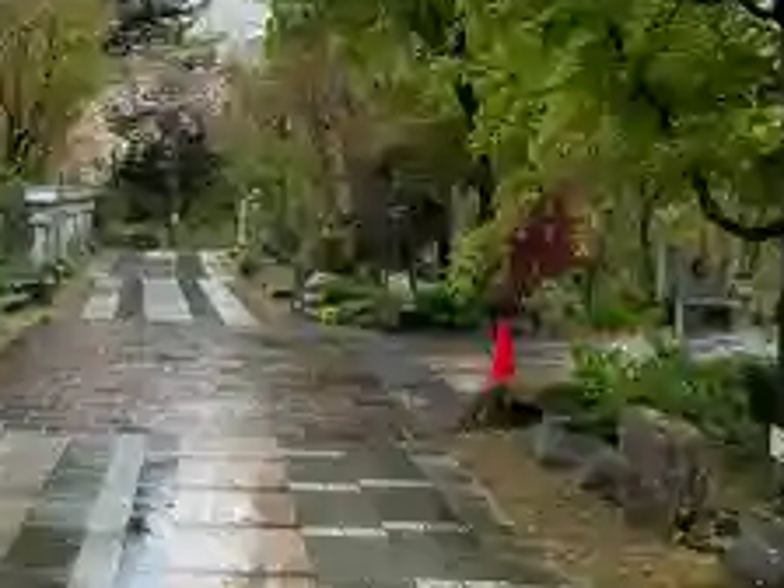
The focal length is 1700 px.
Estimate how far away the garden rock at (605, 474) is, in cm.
966.0
